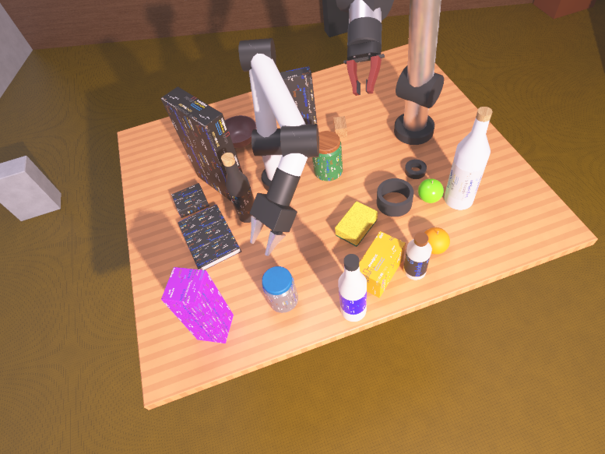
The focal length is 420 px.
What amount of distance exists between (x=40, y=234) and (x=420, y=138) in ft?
6.812

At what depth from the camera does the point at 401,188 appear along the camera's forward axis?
45.69 inches

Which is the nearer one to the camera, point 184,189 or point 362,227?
point 362,227

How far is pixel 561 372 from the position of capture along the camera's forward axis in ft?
5.240

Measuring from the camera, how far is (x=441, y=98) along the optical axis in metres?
1.382

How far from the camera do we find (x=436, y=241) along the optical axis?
101.1 centimetres

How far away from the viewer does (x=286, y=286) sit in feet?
3.055

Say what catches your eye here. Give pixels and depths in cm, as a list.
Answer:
- bottle [238,188]: 106.5 cm
- book [209,237]: 114.4 cm

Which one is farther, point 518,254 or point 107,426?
point 107,426

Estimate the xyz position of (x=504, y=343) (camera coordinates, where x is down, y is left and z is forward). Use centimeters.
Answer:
(46.5, -80.7, 168.4)

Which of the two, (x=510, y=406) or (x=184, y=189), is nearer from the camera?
(x=184, y=189)

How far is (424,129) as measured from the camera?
1.261 m

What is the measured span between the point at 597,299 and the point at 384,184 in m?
1.238

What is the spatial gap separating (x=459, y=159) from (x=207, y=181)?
28.04 inches

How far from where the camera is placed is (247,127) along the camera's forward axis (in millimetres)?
1383

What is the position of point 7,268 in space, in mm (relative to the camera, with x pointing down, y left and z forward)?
(213, 1523, 2186)

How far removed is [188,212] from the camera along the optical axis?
1214 millimetres

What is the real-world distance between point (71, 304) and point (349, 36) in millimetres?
1814
